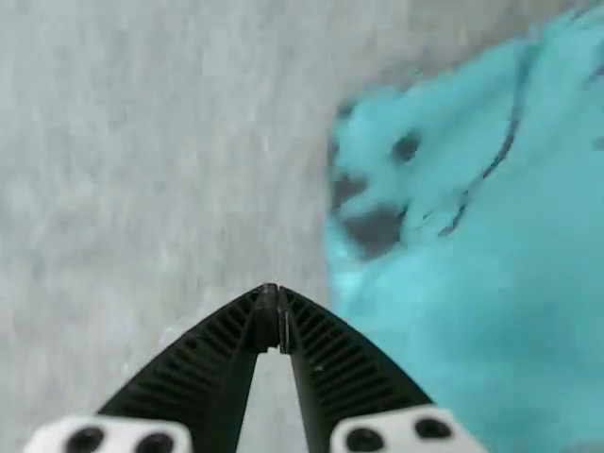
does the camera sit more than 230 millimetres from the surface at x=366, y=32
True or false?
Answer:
False
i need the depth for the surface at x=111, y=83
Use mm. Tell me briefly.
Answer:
Approximately 163 millimetres.
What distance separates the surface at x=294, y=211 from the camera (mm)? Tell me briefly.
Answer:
170 millimetres or so.
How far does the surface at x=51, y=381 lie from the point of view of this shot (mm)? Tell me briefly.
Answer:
Somewhere near 195 millimetres.
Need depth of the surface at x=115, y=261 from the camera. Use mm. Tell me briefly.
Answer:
Estimated at 180 millimetres.
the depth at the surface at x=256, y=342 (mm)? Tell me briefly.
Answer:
I'd say 114 millimetres.
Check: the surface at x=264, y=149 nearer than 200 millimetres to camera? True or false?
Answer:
True
